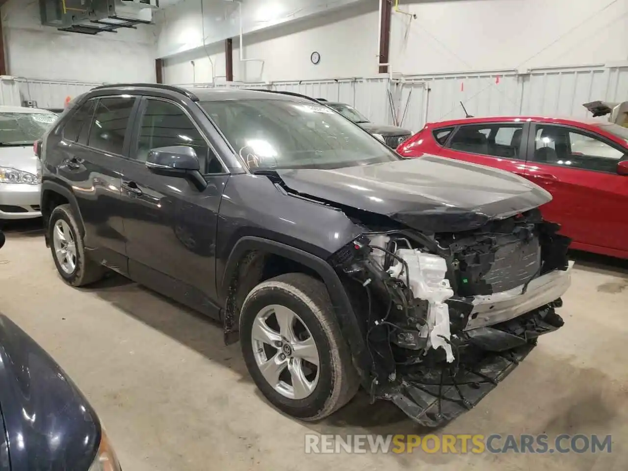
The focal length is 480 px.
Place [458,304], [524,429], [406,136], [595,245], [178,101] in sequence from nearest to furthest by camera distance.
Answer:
[458,304], [524,429], [178,101], [595,245], [406,136]

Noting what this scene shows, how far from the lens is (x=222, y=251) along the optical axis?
8.77ft

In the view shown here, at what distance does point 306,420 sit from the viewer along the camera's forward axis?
2506mm

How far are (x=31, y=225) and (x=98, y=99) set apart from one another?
12.6ft

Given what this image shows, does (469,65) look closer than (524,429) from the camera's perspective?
No

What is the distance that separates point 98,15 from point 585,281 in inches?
540

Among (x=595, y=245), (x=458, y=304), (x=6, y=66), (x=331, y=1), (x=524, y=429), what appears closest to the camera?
(x=458, y=304)

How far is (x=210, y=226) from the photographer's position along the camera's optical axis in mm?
2707

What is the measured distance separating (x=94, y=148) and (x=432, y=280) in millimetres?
2839

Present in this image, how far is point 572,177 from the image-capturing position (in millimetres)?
4914

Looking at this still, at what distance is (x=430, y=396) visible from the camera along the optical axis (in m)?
2.17

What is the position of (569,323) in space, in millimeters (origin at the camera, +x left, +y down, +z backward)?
(-2015, 694, -3809)

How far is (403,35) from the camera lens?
10.6 m

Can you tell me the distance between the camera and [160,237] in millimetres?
3057

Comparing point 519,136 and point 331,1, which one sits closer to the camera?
point 519,136

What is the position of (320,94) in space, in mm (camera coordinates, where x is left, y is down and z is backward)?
(-164, -3470, -11938)

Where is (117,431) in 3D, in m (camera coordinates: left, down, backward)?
(1.00, 1.00, -2.46)

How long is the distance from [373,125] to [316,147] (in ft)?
20.7

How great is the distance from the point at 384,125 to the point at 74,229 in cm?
650

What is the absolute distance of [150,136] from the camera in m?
3.25

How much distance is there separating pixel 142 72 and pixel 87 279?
670 inches

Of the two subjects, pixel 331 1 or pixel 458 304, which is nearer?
pixel 458 304

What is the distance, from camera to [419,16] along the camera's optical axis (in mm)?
10227
